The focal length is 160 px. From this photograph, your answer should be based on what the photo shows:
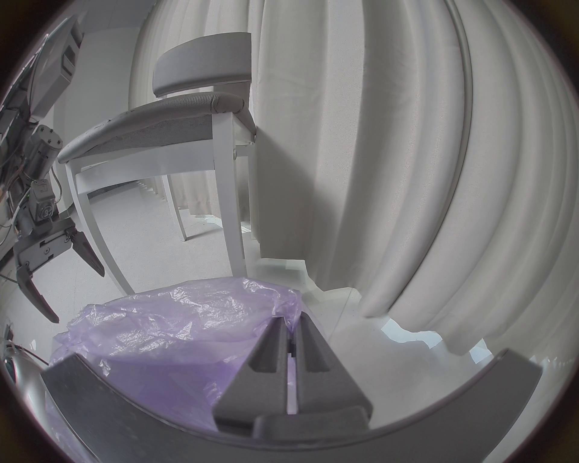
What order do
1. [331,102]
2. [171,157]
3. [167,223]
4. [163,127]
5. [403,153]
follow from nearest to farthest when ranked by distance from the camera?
[163,127] < [171,157] < [403,153] < [331,102] < [167,223]

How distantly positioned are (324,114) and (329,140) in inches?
2.79

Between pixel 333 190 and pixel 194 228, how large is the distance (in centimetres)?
68.6

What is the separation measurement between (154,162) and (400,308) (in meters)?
0.536

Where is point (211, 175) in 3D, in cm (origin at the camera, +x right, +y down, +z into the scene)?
(-37.4, -27.1, 67.8)

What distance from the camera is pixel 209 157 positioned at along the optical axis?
0.555 ft

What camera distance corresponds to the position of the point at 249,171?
0.482 metres

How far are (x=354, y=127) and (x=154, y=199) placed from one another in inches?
58.29

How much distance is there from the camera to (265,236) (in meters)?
0.476

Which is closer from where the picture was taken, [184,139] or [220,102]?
[220,102]

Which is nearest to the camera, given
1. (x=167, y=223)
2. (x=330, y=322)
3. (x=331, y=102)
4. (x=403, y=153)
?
(x=403, y=153)

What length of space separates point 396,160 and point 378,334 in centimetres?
40.3

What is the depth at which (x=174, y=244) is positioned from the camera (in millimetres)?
586

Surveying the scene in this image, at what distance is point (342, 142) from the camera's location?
26.1 centimetres

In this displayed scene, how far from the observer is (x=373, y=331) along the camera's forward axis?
329mm

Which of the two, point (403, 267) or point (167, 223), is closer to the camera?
point (403, 267)

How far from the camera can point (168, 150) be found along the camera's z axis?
5.90 inches

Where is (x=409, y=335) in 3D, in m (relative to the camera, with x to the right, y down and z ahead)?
(0.319, 0.274, 0.300)

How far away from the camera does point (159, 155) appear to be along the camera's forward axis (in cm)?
15.0

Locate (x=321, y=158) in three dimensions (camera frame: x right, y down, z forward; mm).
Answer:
(76, -176, 348)

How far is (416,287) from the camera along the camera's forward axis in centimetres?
25.9

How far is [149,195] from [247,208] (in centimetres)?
118.1

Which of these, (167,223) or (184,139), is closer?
(184,139)
